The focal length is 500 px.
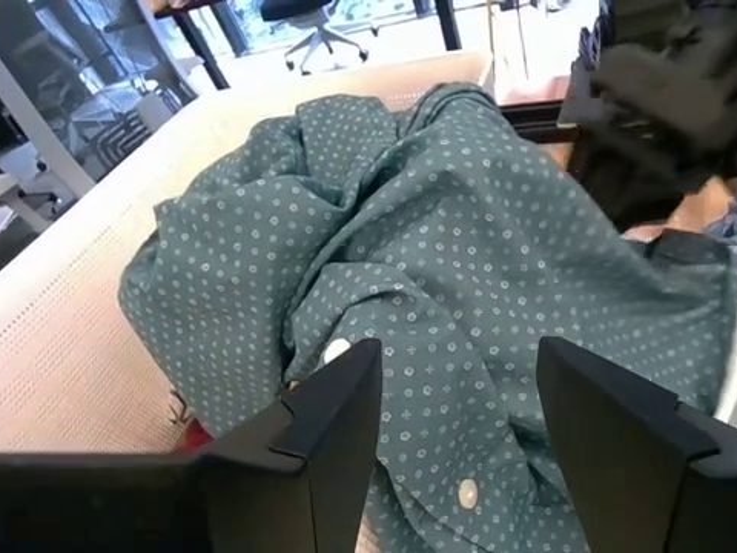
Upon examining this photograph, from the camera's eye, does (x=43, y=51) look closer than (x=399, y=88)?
No

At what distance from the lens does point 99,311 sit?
0.410 m

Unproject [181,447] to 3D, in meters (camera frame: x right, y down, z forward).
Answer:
(-0.168, 0.155, 0.461)

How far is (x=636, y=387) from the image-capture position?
7.4 cm

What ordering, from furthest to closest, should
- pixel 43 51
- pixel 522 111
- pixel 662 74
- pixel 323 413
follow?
pixel 43 51 → pixel 522 111 → pixel 662 74 → pixel 323 413

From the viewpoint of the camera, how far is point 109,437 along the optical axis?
1.339 ft

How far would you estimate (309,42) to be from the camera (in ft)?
11.309

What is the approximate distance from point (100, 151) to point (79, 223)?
3.523ft

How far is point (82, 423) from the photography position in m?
0.390

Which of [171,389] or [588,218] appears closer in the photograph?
[588,218]

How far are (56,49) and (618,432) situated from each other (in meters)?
1.477

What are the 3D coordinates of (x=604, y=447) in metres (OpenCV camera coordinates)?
(0.036, 0.026, 0.073)

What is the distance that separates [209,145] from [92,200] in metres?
0.133

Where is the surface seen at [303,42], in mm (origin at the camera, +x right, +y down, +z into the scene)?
(-442, -1608, 3462)

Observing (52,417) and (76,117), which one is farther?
(76,117)

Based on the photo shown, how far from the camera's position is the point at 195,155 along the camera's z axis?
494mm

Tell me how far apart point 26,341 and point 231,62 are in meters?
3.617

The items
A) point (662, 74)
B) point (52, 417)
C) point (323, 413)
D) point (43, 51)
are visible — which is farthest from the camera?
point (43, 51)

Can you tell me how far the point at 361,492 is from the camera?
8.4 cm

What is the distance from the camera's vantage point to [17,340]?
1.179 feet

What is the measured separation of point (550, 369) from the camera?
0.315 feet

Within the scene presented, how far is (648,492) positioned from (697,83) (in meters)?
0.210

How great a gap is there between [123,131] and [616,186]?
142.5 cm
